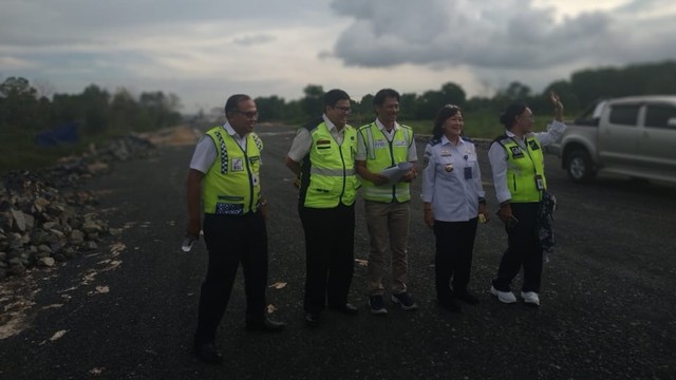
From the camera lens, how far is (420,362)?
11.6ft

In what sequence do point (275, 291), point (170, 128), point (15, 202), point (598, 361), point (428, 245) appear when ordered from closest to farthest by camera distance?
1. point (598, 361)
2. point (275, 291)
3. point (428, 245)
4. point (15, 202)
5. point (170, 128)

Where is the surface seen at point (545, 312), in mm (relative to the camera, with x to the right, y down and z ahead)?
(1828, 1084, 4312)

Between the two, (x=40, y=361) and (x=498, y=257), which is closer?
(x=40, y=361)

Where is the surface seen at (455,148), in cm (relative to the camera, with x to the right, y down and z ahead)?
(102, -36, 425)

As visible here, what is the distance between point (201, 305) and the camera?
368 centimetres

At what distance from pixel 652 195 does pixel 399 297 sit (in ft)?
24.3

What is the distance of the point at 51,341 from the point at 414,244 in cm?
428

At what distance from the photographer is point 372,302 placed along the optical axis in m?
4.35

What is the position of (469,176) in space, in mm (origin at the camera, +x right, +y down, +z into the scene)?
(1140, -114, 4246)

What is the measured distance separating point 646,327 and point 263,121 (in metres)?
4.24

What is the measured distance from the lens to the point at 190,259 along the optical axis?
6.52 metres

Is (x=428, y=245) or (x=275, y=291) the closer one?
(x=275, y=291)

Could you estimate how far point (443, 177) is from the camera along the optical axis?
4.24m

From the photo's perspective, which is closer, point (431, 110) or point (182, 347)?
point (182, 347)

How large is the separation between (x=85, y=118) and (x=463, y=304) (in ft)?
142

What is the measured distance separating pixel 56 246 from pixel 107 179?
11497mm

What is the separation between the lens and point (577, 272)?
5328 millimetres

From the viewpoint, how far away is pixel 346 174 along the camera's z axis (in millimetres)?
4012

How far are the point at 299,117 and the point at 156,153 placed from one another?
26.6m

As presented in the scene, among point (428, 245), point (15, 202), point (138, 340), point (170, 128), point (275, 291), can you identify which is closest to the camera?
point (138, 340)

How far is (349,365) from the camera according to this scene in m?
3.53

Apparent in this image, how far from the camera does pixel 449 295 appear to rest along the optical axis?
4379mm
